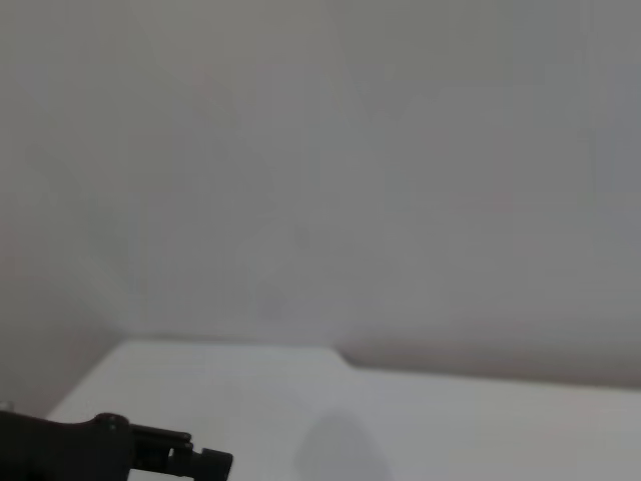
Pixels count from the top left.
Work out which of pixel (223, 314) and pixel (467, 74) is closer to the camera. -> Pixel (467, 74).
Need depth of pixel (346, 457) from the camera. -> 47.0 cm.
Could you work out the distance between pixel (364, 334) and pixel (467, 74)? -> 27.5 cm.
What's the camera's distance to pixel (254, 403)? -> 58.7 cm.
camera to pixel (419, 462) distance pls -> 43.3 cm.
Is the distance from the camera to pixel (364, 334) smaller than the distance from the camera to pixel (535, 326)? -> Nope.
